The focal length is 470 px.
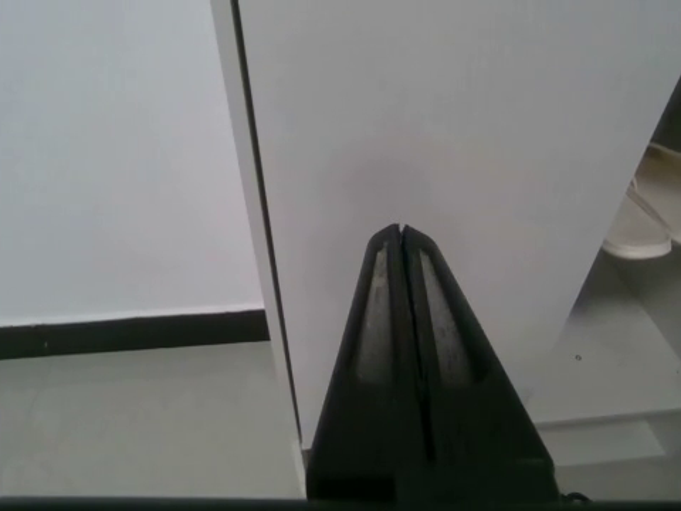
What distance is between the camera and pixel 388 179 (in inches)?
8.67

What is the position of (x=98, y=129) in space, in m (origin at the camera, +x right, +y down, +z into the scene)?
(-0.235, -0.122, 0.462)

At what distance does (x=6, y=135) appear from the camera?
46.2cm

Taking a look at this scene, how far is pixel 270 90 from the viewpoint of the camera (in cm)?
18.4

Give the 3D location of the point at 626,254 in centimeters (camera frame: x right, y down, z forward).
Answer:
(21.5, 0.0, 33.6)

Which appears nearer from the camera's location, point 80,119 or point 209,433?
point 80,119

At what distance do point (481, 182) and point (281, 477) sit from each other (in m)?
0.442

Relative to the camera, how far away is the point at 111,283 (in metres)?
0.587

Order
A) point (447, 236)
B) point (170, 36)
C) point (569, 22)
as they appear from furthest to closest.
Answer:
point (170, 36) → point (447, 236) → point (569, 22)

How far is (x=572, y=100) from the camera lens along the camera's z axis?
21.1cm

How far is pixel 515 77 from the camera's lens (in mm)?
200

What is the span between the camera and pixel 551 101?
8.27 inches

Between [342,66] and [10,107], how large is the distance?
409 mm

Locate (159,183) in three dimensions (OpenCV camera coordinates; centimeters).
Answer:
(-19.2, -7.6, 50.4)

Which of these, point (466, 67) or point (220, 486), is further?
point (220, 486)

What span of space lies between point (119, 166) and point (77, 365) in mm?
316

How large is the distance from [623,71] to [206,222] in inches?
17.35

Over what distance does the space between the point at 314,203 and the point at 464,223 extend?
0.270ft

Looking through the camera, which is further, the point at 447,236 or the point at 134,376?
the point at 134,376

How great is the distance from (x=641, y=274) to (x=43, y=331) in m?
0.765

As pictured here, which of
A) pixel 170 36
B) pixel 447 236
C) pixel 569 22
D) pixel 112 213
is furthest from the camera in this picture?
pixel 112 213

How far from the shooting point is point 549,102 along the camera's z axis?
0.210 m

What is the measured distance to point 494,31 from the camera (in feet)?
0.613
